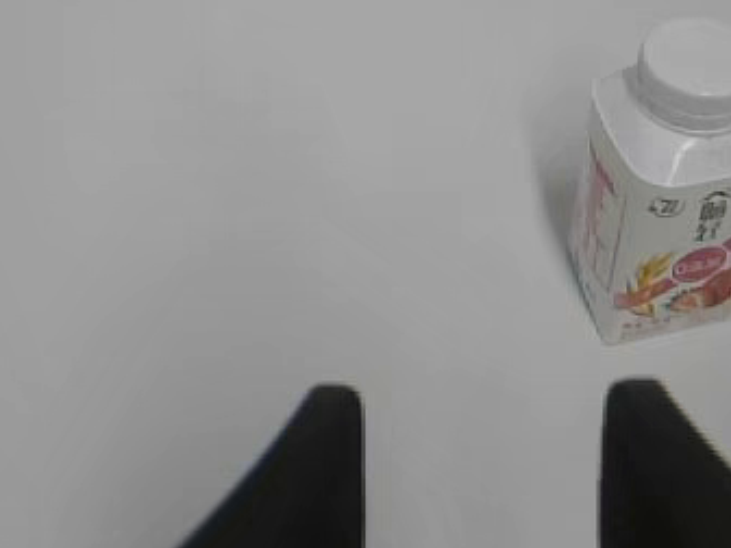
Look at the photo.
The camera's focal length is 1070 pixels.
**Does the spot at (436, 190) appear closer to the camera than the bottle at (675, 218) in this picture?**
No.

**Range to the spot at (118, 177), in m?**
0.460 metres.

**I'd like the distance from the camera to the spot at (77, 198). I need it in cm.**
45.6 centimetres.

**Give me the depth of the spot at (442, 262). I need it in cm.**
41.7 centimetres.

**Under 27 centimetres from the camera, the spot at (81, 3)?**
No.

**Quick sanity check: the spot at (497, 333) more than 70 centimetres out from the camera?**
No.

